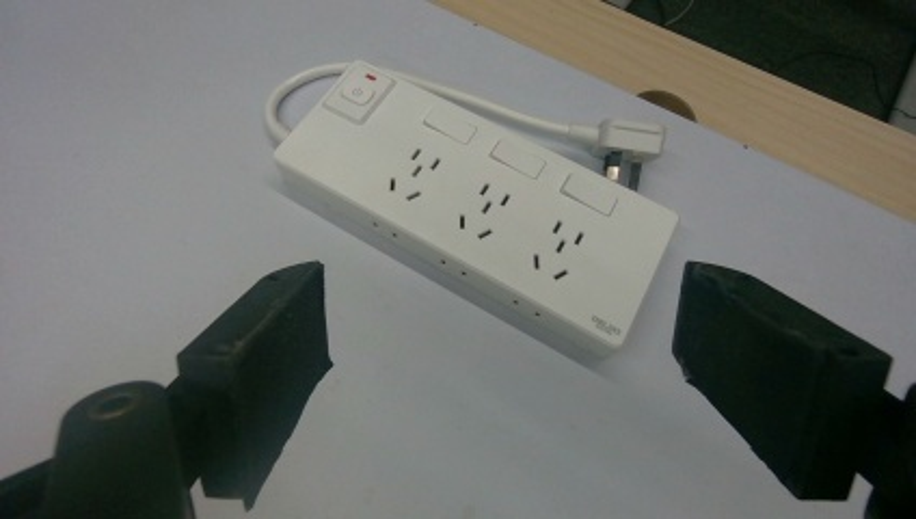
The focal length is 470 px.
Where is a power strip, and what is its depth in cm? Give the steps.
Location: (476, 204)
Edge pixels: (302, 123), (644, 294)
Size in the image = √((644 − 302)² + (294 − 123)²) = 382 px
Physical size ≈ 21.0 cm
Depth = focal length × physical size ÷ size in the image = 470 × 21.0 ÷ 382 = 25.8 cm
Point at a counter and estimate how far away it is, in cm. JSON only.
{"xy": [130, 139], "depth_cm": 29.3}
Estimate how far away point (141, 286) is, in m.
0.256
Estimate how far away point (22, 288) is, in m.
0.254
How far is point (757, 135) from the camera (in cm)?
33.3
